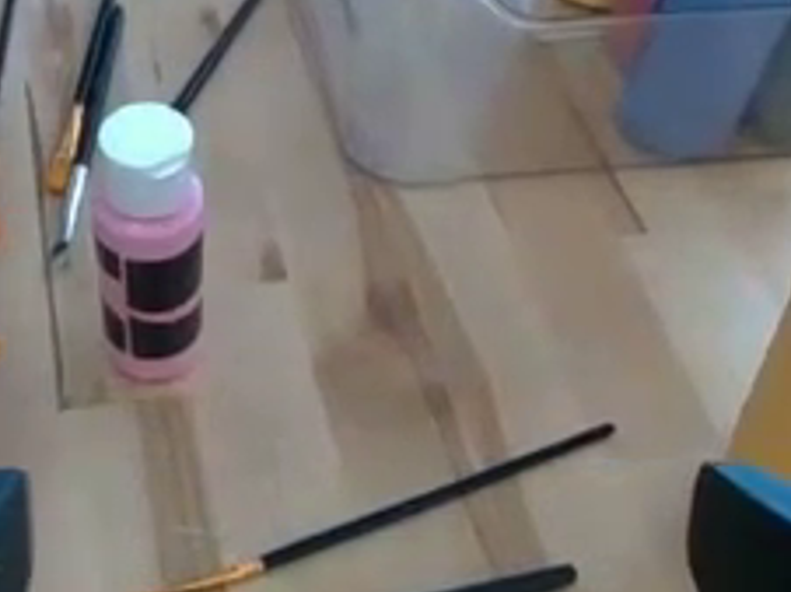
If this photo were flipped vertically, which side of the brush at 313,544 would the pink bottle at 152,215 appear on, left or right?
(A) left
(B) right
(A) left
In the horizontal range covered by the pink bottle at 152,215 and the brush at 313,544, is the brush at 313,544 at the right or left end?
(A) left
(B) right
(B) right
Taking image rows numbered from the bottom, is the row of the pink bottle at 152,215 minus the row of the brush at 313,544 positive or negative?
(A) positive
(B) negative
(A) positive
